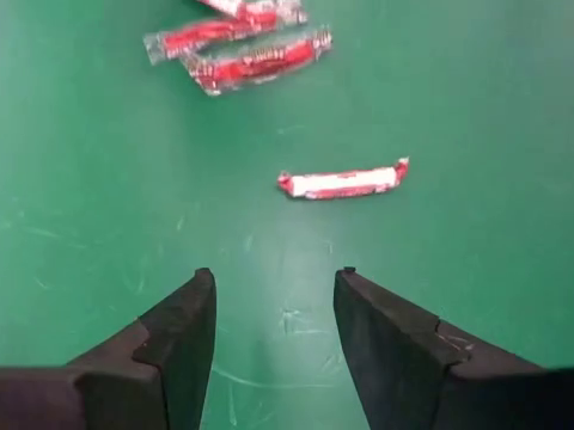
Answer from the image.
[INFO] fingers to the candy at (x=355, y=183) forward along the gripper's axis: 12.6 cm
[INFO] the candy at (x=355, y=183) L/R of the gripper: right
